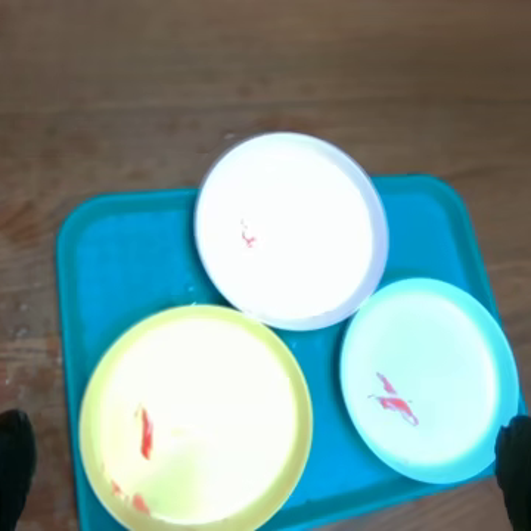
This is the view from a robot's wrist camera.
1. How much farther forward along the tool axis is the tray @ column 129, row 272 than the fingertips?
About 30.3 cm
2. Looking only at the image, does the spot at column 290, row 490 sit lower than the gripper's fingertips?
Yes
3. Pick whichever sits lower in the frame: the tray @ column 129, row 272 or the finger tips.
The finger tips
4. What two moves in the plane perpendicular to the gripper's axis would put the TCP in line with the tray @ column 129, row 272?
Left 12.0 cm; down 11.6 cm
